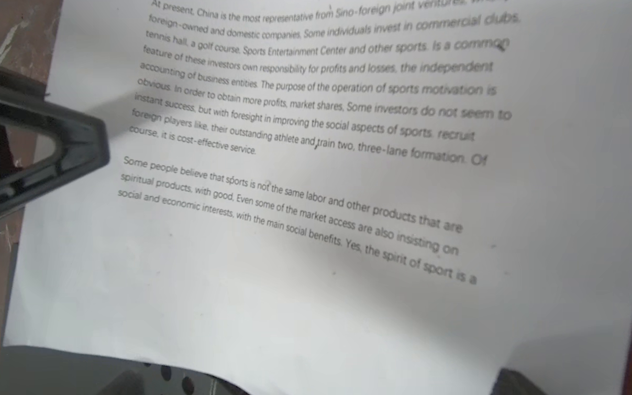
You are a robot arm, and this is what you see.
As for the spot at pixel [578, 108] and the files seen at [342, 85], the farther away is the files seen at [342, 85].
The spot at pixel [72, 315] is at a depth of 21 cm.
The spot at pixel [599, 336] and the spot at pixel [191, 303] differ in depth, and the closer of them is the spot at pixel [599, 336].
The Euclidean distance from the spot at pixel [191, 303] to the spot at pixel [337, 46] measures 12 cm.
